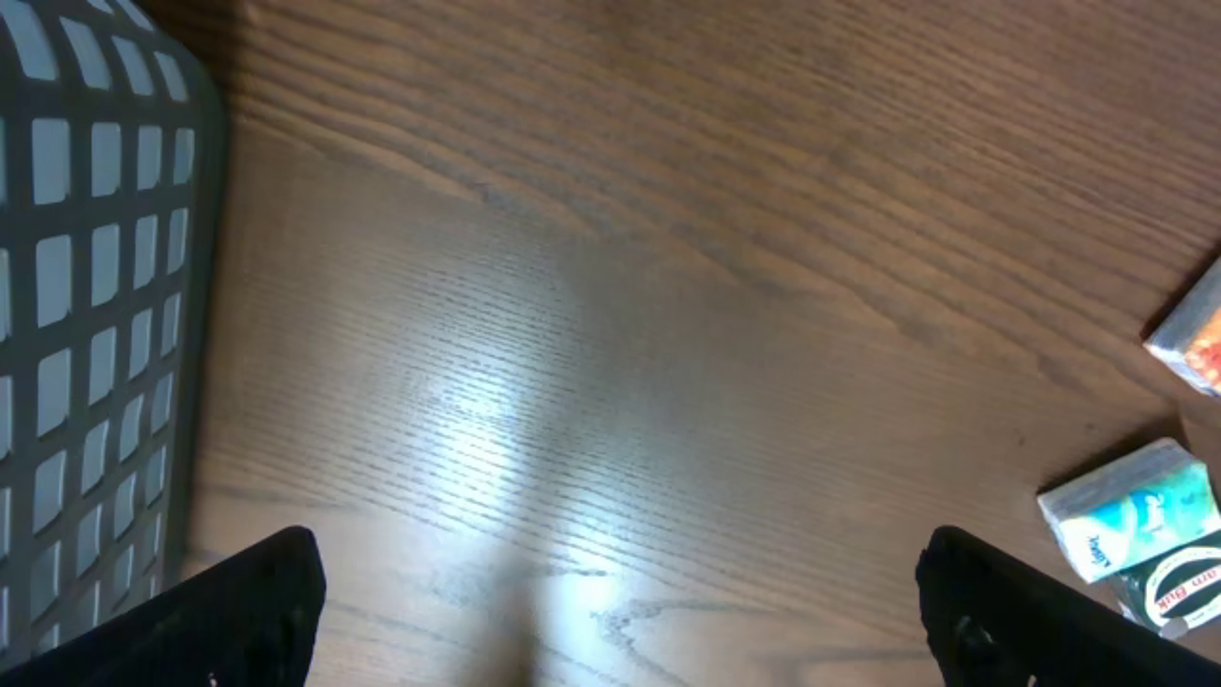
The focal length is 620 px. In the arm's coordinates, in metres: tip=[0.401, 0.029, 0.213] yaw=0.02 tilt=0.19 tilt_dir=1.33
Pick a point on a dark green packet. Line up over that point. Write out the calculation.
Dark green packet: pixel (1168, 590)
Spot straight below the gripper: (589, 295)
Error right in the picture ≈ 0.326 m
Error up in the picture ≈ -0.167 m
Picture right, in the arm's axes = (cos(yaw), sin(yaw)) = (cos(0.02), sin(0.02)) = (1.000, 0.020)
Picture up, in the arm's axes = (-sin(yaw), cos(yaw)) = (-0.020, 1.000)
Move = error right × picture right + error up × picture up = 0.326 × (1.000, 0.020) + (-0.167) × (-0.020, 1.000) = (0.329, -0.160) m
Goal = tip + move = (0.401, 0.029) + (0.329, -0.160) = (0.730, -0.131) m
Distance to move = √(0.329² + (-0.160)²) = 0.366 m
Lined up to begin with (within 0.02 m)? 0.366 ≥ 0.02, so no
